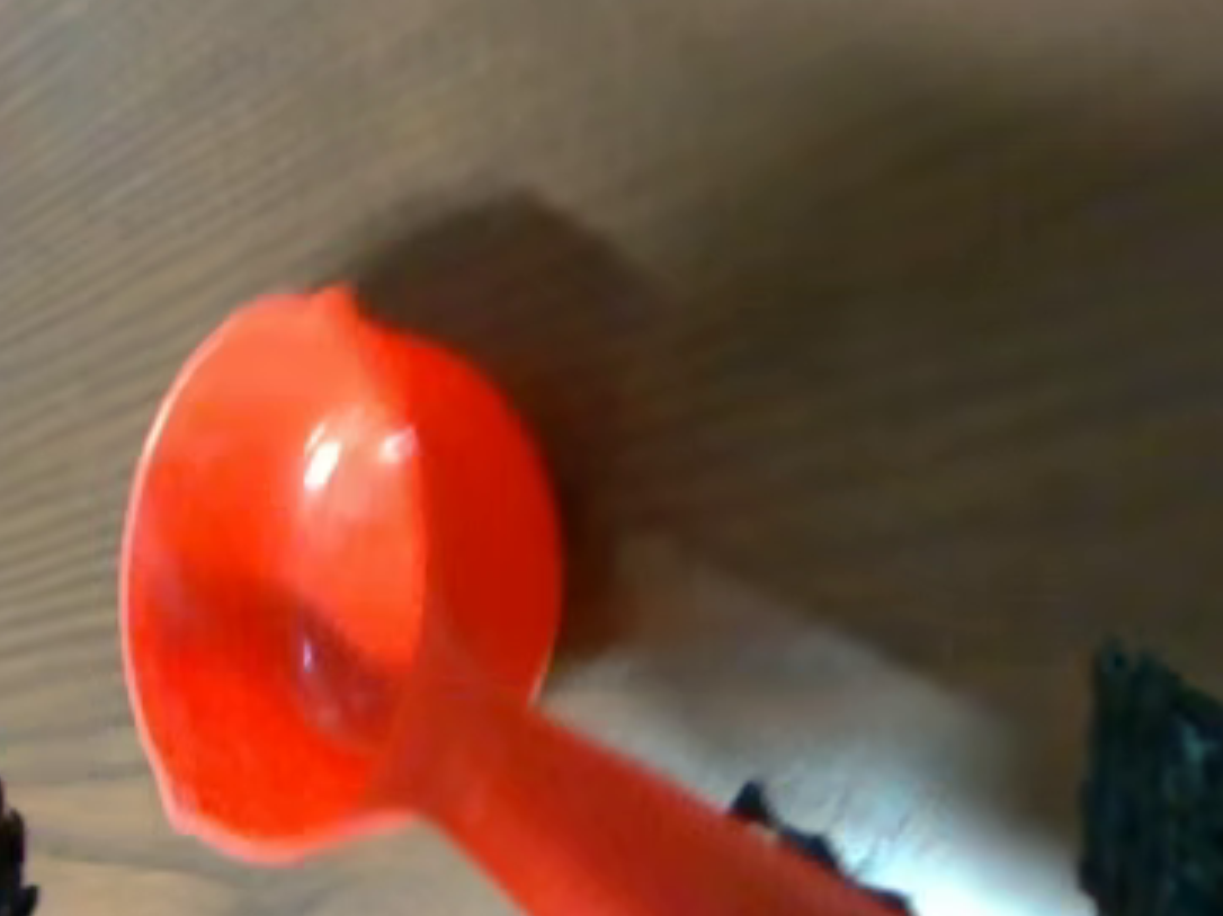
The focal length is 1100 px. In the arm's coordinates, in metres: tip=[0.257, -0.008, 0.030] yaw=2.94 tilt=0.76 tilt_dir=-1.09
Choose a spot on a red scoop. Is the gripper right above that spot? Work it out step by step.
Red scoop: pixel (339, 603)
Going straight down, the gripper lands at: (704, 741)
Offset right in the picture ≈ -0.051 m
Offset up in the picture ≈ 0.016 m
Picture right, in the arm's axes = (cos(yaw), sin(yaw)) = (cos(2.94), sin(2.94)) = (-0.980, 0.200)
Picture up, in the arm's axes = (-sin(yaw), cos(yaw)) = (-0.200, -0.980)
Move = offset right × picture right + offset up × picture up = -0.051 × (-0.980, 0.200) + 0.016 × (-0.200, -0.980) = (0.047, -0.026) m
New position = tip + move = (0.257, -0.008) + (0.047, -0.026) = (0.304, -0.034) m
Distance to move = √(0.047² + (-0.026)²) = 0.054 m
Lined up (within 0.02 m)? 0.054 ≥ 0.02, so no
